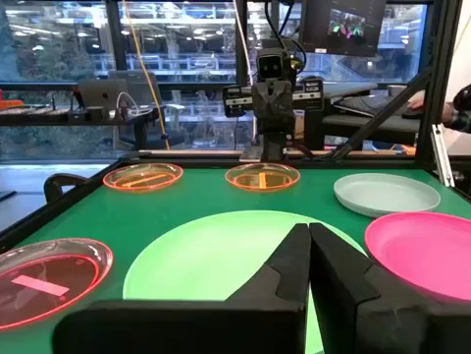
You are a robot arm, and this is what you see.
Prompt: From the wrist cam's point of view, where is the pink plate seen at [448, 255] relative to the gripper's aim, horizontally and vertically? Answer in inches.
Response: 8.6 inches right, then 7.2 inches down

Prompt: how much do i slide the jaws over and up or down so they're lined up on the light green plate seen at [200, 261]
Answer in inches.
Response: 4.1 inches left, then 6.6 inches down

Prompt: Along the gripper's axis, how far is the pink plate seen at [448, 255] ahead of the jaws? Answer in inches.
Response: ~10.5 inches

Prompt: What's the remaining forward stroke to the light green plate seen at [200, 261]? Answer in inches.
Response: ~9.1 inches

